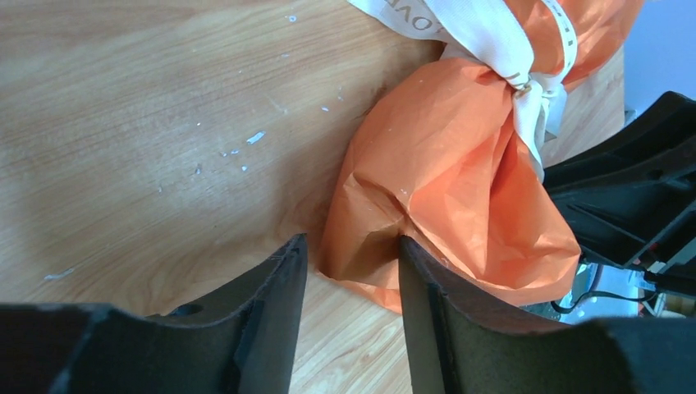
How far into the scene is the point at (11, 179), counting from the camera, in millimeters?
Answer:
97 millimeters
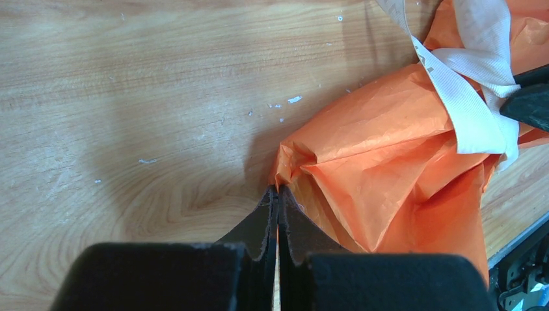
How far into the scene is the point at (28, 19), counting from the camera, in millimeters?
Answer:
97 millimeters
